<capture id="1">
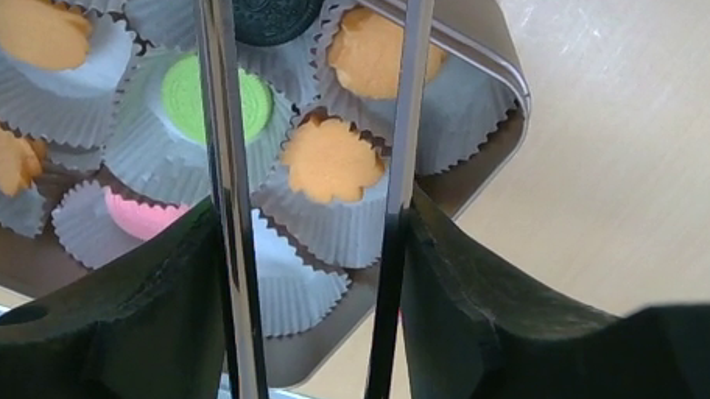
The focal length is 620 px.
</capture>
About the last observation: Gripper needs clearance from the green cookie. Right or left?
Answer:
Right
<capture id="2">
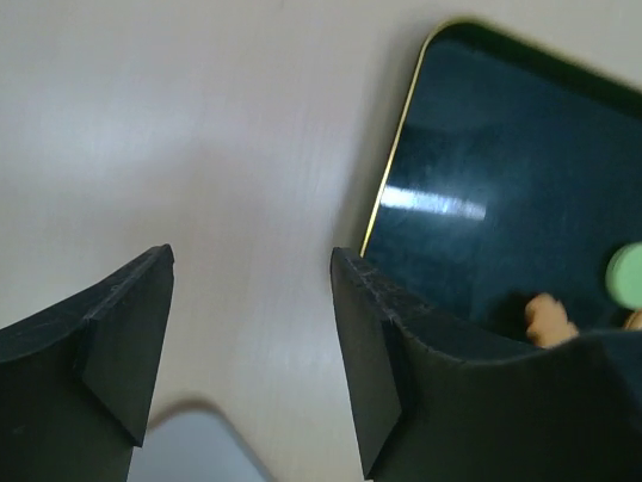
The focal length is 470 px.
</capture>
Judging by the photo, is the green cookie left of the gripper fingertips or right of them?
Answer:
Right
